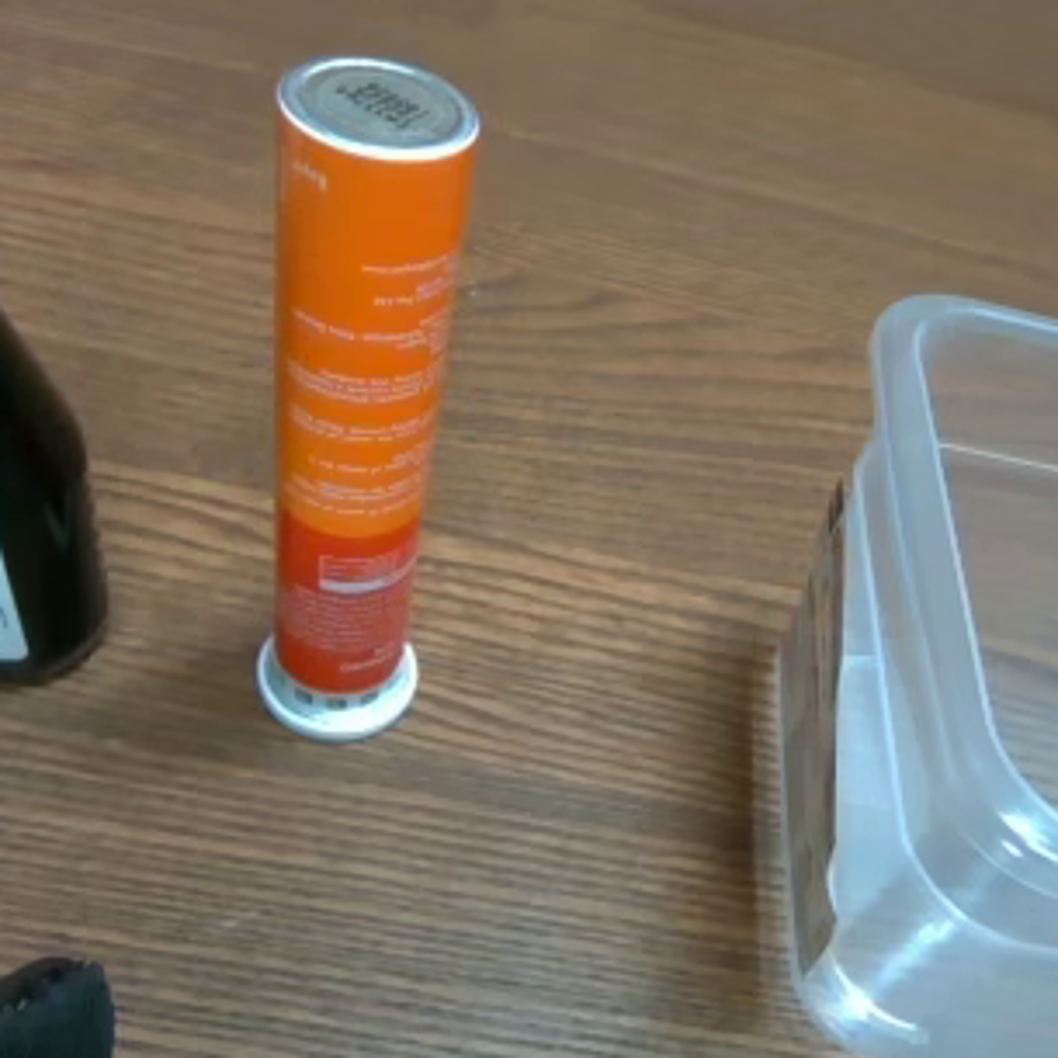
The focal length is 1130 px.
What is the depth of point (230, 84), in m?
0.40
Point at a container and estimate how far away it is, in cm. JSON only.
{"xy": [376, 123], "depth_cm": 15.0}
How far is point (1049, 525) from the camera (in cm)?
32.7
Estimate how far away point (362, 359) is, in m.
0.17
